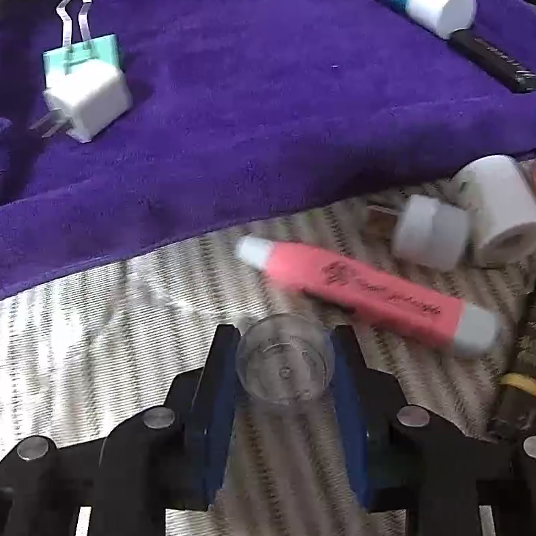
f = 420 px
> To protect a centred gripper from the small white plug at [431, 229], on which side should a bumper pad go, right or left?
Options: right | left
right
> Counting objects from the left edge of the photo, would the white cylinder at [502, 208] be counted before the mint binder clip?
Options: yes | no
no
> Suppose a robot drags the black tube at [499, 65] a little to the left. Relative to the image, is that toward the centre or away from the centre?
Options: away from the centre | toward the centre
toward the centre
> From the viewpoint of someone facing the lens, which side is the mint binder clip on when compared to the white cylinder at [502, 208], left or right?
Options: left | right
right
> In the camera view, does sliding the pink tube at [373, 297] toward the white charger plug at [89, 99] mean moving it left or right?
Options: right | left
left
> Numbering them 1 and 2 from the right in this photo, which gets number 1, the pink tube at [373, 297] or the white charger plug at [89, 99]?
Options: the white charger plug | the pink tube
the pink tube
